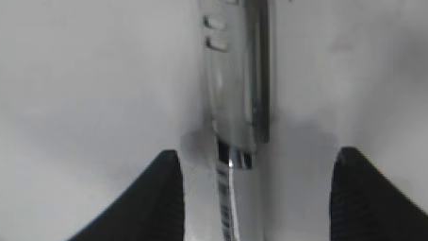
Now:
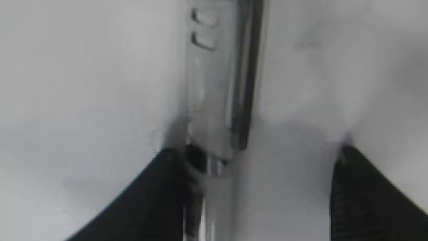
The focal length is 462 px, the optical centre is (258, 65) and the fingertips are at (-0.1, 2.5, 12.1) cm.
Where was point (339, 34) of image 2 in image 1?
[369, 37]
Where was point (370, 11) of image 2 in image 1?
[399, 16]
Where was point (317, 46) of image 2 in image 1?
[347, 48]
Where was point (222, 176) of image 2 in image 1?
[247, 168]
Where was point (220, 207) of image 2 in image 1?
[248, 198]
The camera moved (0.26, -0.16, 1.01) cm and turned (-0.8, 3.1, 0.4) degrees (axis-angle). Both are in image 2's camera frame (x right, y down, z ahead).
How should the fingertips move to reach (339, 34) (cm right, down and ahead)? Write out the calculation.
Match in image 1: (369, 37)
Lens distortion: small
Without the rotation = (369, 37) rotated by (0.8, -3.1, -0.4) degrees = (343, 30)
Disparity in x = 343 - 339 = 4 px, too small to triangulate
Depth ≈ 10.4 cm
Right of the camera = (x - centre x) * depth / focal length = (339 - 258) * 10.4 / 462 = 1.8 cm
Down from the camera = (y - centre y) * depth / focal length = (34 - 65) * 10.4 / 462 = -0.7 cm
From the fingertips = (right, down, depth) - fingertips = (1.8, -0.7, 10.4) - (-0.1, 2.5, 12.1) = (1.9, -3.2, -1.7) cm
Between the fingers? no
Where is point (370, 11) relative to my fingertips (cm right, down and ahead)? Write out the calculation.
Match in image 1: (399, 16)
Lens distortion: small
Without the rotation = (399, 16) rotated by (0.8, -3.1, -0.4) degrees = (372, 9)
Disparity in x = 372 - 370 = 2 px, too small to triangulate
Depth ≈ 10.2 cm
Right of the camera = (x - centre x) * depth / focal length = (370 - 258) * 10.2 / 462 = 2.5 cm
Down from the camera = (y - centre y) * depth / focal length = (11 - 65) * 10.2 / 462 = -1.2 cm
From the fingertips = (right, down, depth) - fingertips = (2.5, -1.2, 10.2) - (-0.1, 2.5, 12.1) = (2.6, -3.7, -1.9) cm
Between the fingers? no
